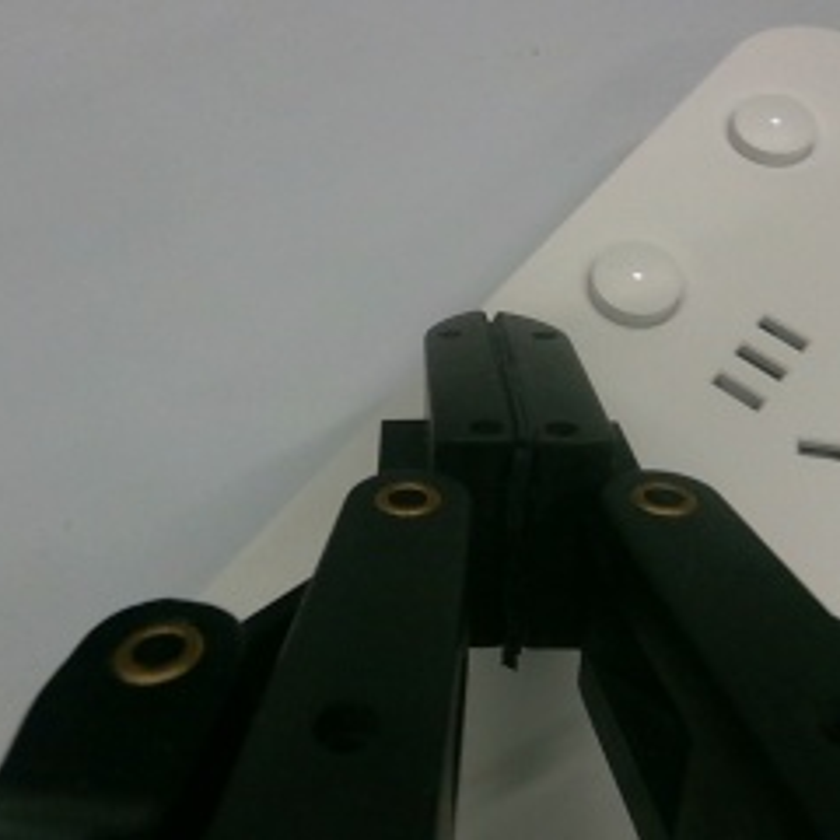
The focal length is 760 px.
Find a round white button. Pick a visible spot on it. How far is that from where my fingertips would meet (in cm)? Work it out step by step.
Where the fingertips would meet: pixel (471, 387), depth ≈ 10.8 cm
Round white button: pixel (775, 127), depth ≈ 13.3 cm
Ahead = object depth − fingertip depth = 13.3 − 10.8 = 2.5 cm
Right of the fingertips ≈ 5.4 cm
Down from the fingertips ≈ -4.7 cm
Distance = √(ahead² + right² + down²) = √(2.5² + 5.4² + (-4.7)²) = 7.6 cm
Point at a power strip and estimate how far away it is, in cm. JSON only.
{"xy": [799, 278], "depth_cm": 12.1}
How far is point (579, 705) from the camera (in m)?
0.089
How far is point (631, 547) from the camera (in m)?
0.070
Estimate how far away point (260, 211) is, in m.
0.174
